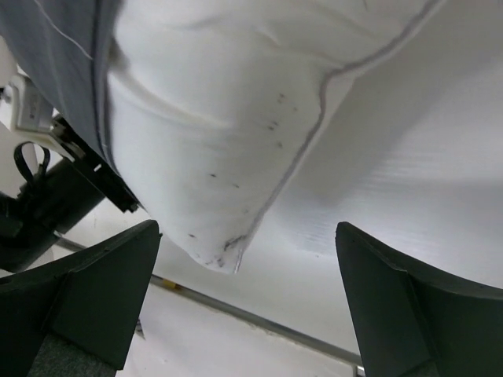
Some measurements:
(1) From the wrist camera view, how far is the pillow seen at (225,89) from the fingertips?
Solution: The pillow seen at (225,89) is 6.4 cm away.
